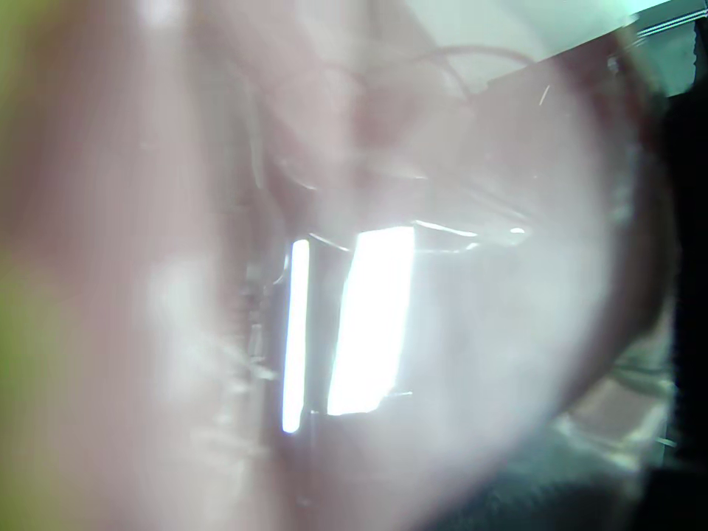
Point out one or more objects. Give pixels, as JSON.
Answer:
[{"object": "pink container", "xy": [409, 279]}]

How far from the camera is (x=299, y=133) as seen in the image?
117mm

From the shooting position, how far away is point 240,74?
0.368ft

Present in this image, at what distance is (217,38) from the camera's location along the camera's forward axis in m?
0.11

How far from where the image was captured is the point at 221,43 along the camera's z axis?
0.11 m
